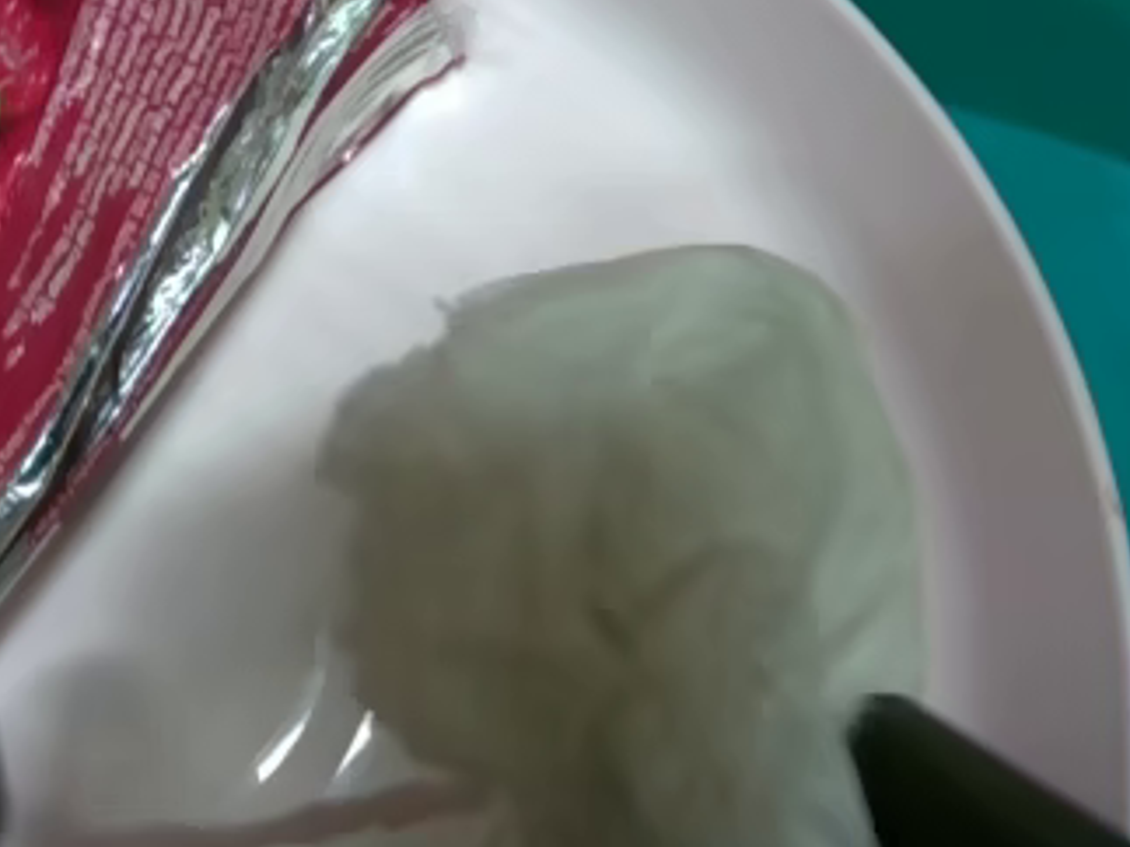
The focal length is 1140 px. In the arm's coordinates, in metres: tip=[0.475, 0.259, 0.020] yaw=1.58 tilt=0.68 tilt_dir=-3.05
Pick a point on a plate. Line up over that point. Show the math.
Plate: pixel (680, 103)
Where the gripper would land: (423, 742)
Error right in the picture ≈ 0.026 m
Error up in the picture ≈ 0.063 m
Picture right, in the arm's axes = (cos(yaw), sin(yaw)) = (cos(1.58), sin(1.58)) = (-0.009, 1.000)
Picture up, in the arm's axes = (-sin(yaw), cos(yaw)) = (-1.000, -0.009)
Move = error right * picture right + error up * picture up = 0.026 * (-0.009, 1.000) + 0.063 * (-1.000, -0.009) = (-0.063, 0.025) m
Target = tip + move = (0.475, 0.259) + (-0.063, 0.025) = (0.412, 0.284) m
Distance to move = sqrt((-0.063)^2 + 0.025^2) = 0.068 m
Already lined up (within 0.02 m)? 0.068 >= 0.02, so no
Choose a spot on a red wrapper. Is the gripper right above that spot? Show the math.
Red wrapper: pixel (82, 50)
Where the gripper would land: (423, 742)
Error right in the picture ≈ -0.030 m
Error up in the picture ≈ 0.060 m
Picture right, in the arm's axes = (cos(yaw), sin(yaw)) = (cos(1.58), sin(1.58)) = (-0.009, 1.000)
Picture up, in the arm's axes = (-sin(yaw), cos(yaw)) = (-1.000, -0.009)
Move = error right * picture right + error up * picture up = -0.030 * (-0.009, 1.000) + 0.060 * (-1.000, -0.009) = (-0.060, -0.031) m
Target = tip + move = (0.475, 0.259) + (-0.060, -0.031) = (0.415, 0.228) m
Distance to move = sqrt((-0.060)^2 + (-0.031)^2) = 0.068 m
Lined up (within 0.02 m)? 0.068 >= 0.02, so no
